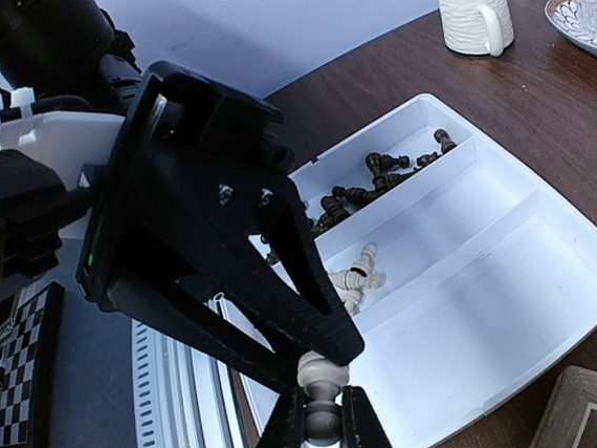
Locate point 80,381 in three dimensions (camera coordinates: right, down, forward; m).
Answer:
(-0.287, 0.206, 0.375)

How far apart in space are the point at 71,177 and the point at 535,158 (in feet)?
1.13

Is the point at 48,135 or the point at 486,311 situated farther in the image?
the point at 486,311

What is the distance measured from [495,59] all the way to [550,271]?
0.985ft

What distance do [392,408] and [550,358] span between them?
112mm

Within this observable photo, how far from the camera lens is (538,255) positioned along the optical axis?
22.6cm

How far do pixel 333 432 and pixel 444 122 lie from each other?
12.32 inches

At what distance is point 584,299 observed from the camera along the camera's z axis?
0.623 ft

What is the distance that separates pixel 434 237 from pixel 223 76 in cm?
45.6

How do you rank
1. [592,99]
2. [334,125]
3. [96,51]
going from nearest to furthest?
[96,51]
[592,99]
[334,125]

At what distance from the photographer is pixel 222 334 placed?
0.10m

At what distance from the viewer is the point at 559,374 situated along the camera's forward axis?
0.18m

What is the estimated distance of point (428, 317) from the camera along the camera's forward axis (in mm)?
244

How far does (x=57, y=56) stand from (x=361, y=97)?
390 millimetres

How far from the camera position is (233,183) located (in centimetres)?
11.9

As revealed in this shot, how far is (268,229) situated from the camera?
0.454 feet

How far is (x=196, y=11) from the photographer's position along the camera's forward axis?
1.580 feet

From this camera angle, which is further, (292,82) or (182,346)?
(292,82)

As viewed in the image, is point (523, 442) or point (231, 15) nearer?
point (523, 442)

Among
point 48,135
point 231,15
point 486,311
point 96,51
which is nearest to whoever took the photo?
point 48,135

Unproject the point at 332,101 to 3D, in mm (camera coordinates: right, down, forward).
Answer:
(46, -168, 467)

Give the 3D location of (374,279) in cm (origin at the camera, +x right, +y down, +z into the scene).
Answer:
(6.0, 4.4, 27.5)

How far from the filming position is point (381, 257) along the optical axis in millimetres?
294
